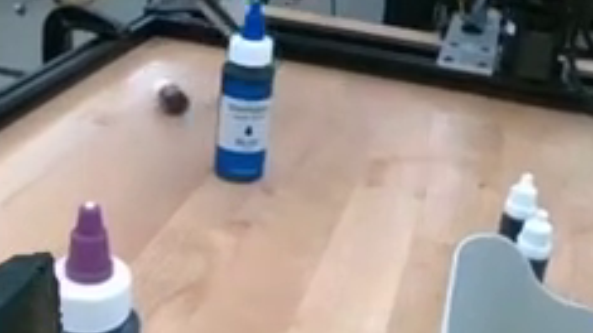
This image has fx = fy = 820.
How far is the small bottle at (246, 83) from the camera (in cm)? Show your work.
True size ≈ 11.2 cm
Edge pixels: (238, 181), (254, 2)
Apparent size = √((254 - 238)² + (181 - 2)²) = 180 px
Depth = focal length × true size / apparent size = 820 × 11.2 / 180 = 51.0 cm
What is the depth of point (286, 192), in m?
0.51
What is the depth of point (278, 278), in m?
0.42
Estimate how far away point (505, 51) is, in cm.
71.9
